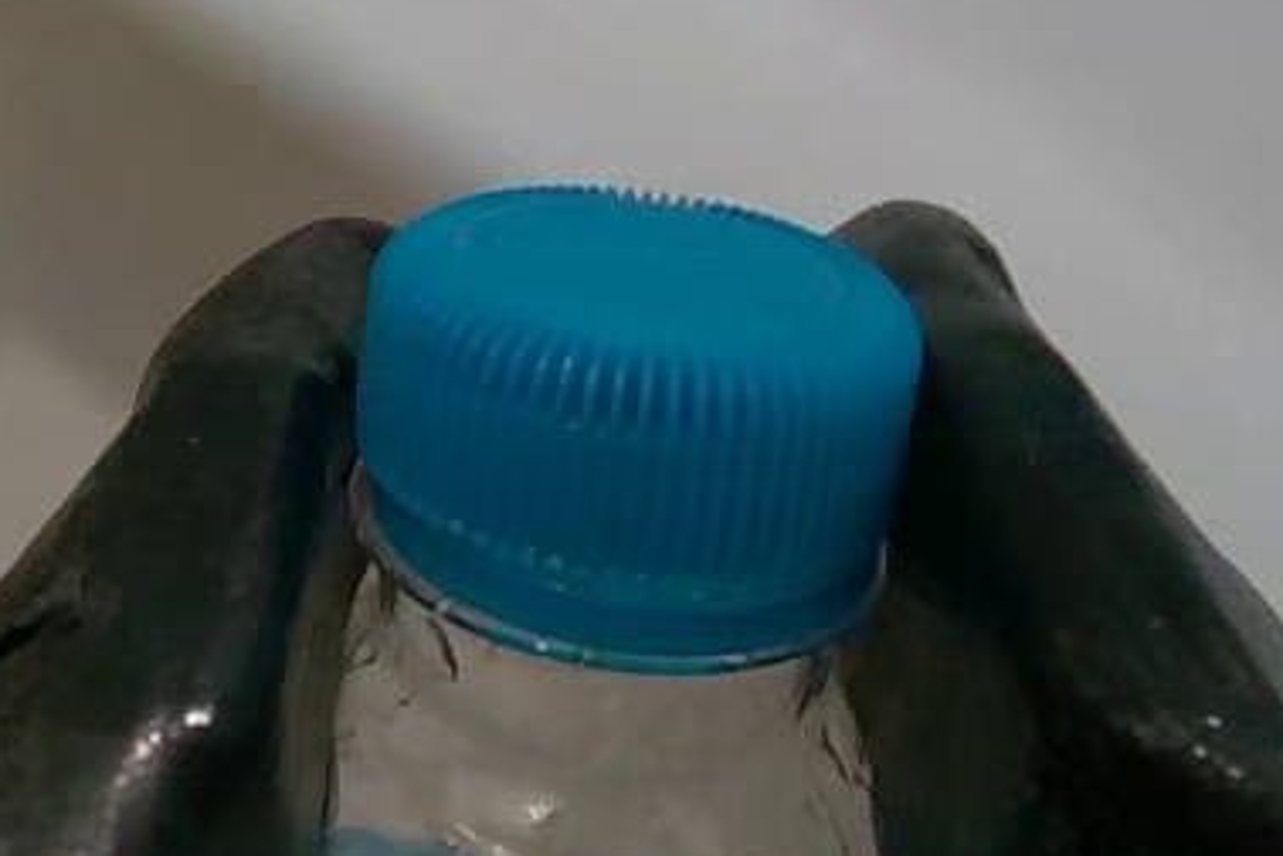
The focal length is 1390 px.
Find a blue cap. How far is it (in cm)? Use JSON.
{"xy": [636, 402], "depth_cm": 6.5}
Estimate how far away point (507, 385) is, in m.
0.066
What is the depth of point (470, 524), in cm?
6.9
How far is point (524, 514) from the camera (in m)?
0.067
